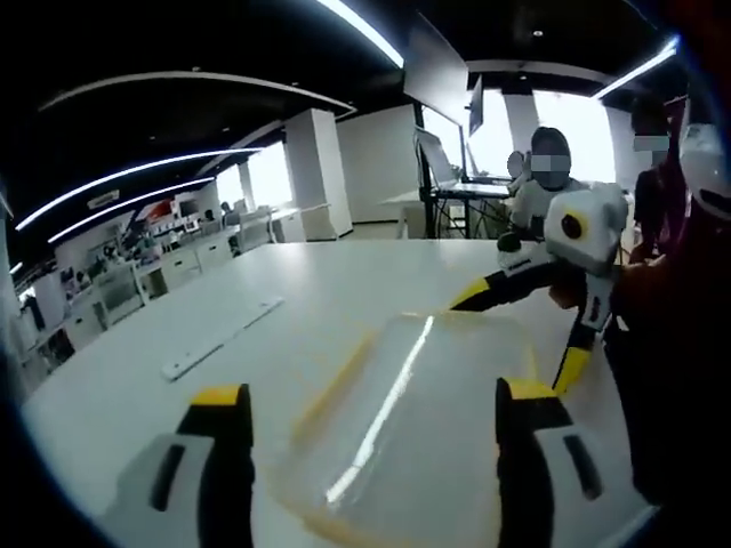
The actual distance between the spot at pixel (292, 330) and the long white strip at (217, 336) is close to 16.3 cm.
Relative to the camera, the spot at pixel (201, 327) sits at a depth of 42.0 cm.
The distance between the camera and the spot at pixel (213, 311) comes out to 48.7 cm.
